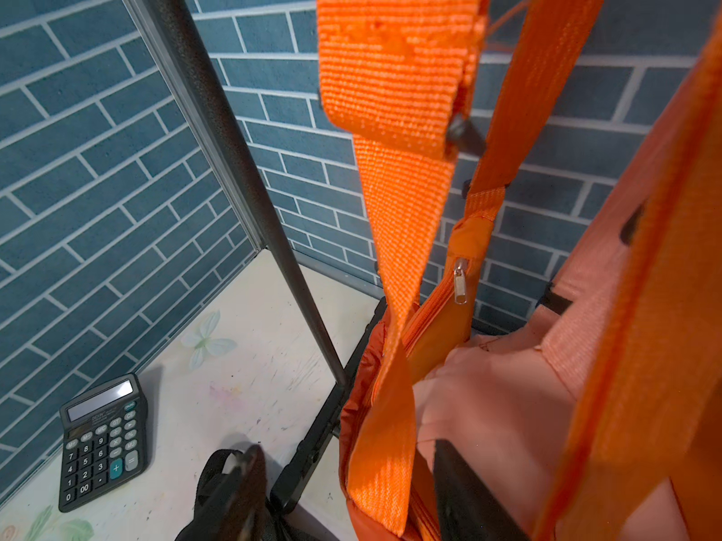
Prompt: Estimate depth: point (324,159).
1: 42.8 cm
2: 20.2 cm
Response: 1: 42.8 cm

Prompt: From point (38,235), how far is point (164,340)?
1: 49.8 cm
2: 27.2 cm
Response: 2: 27.2 cm

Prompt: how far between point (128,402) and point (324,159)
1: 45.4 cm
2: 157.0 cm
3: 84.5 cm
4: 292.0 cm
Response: 1: 45.4 cm

